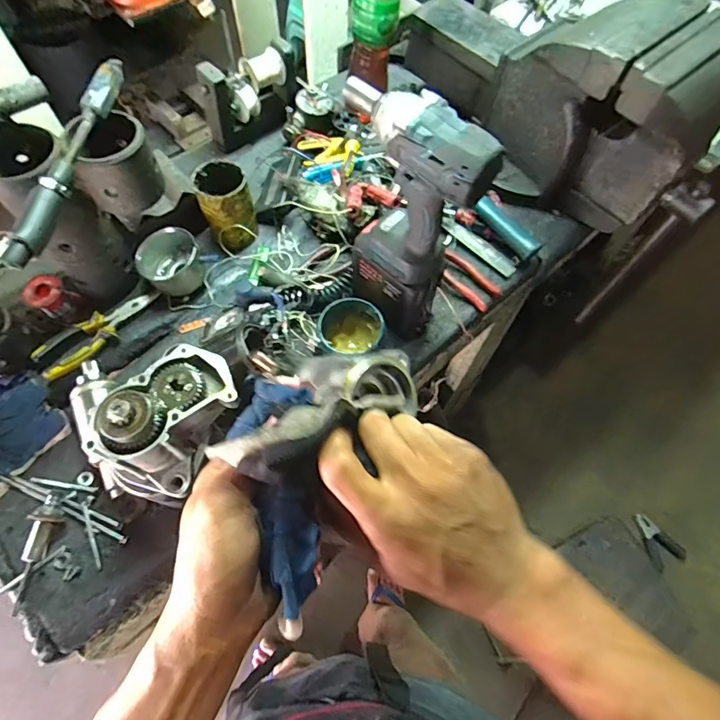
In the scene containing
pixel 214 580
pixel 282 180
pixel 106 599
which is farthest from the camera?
pixel 282 180

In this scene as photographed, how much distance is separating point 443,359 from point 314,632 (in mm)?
909

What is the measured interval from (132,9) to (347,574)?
1.38 m

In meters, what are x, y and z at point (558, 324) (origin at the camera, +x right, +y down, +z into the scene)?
(0.672, -0.119, 1.496)

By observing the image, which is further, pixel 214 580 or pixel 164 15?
pixel 164 15

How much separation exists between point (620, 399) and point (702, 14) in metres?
1.23

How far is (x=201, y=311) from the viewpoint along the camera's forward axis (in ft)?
2.23

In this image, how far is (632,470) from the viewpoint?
4.745 feet

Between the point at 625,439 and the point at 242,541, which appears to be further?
the point at 625,439

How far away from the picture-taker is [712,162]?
2.802 feet

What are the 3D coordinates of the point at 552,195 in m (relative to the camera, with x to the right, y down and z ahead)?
(0.330, -0.282, 0.757)

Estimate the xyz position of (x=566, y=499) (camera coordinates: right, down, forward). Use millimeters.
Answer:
(674, 458, 1446)

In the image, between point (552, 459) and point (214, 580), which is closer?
point (214, 580)

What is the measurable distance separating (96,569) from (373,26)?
89.3 cm

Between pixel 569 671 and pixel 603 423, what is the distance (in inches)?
56.32

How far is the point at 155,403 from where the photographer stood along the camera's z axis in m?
0.43

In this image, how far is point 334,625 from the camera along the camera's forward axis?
1206mm

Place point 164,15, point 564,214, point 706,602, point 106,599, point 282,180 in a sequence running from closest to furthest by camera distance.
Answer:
point 106,599
point 282,180
point 564,214
point 706,602
point 164,15

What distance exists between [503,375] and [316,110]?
107.2cm

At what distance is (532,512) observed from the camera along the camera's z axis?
1.46 meters

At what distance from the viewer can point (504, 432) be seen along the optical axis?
1538 millimetres

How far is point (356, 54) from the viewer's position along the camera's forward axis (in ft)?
2.56

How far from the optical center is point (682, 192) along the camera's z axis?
2.184ft
